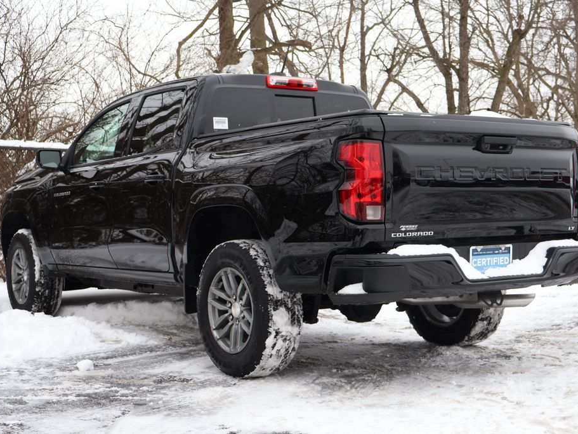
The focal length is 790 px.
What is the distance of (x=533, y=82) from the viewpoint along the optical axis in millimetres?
33297

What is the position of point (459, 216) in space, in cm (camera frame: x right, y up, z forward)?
(96, 0, 446)

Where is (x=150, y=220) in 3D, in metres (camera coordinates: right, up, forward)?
(-1.01, -0.03, 5.77)

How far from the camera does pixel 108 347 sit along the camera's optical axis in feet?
20.1

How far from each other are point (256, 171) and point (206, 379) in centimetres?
136

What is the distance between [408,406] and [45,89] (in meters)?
11.6

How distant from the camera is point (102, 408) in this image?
14.2 ft

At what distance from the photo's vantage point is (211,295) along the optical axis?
204 inches

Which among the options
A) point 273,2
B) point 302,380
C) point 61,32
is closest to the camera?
point 302,380

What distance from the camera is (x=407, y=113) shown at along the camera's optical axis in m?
4.39

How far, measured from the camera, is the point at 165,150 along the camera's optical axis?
19.0ft

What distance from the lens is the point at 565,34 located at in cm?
2438

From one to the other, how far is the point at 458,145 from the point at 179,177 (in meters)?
1.97

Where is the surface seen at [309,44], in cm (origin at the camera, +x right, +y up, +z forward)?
(48, 406, 1867)

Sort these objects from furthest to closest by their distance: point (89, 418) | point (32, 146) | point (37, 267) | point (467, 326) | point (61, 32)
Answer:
point (61, 32)
point (32, 146)
point (37, 267)
point (467, 326)
point (89, 418)

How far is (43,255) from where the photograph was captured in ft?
23.6

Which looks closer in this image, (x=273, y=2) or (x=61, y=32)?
(x=61, y=32)

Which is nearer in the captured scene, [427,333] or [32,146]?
[427,333]

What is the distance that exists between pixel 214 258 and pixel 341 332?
2.06 m

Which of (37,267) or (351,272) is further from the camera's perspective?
(37,267)

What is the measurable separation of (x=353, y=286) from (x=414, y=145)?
85 cm

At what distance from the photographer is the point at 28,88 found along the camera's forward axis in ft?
45.3

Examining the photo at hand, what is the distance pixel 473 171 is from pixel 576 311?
3319 mm
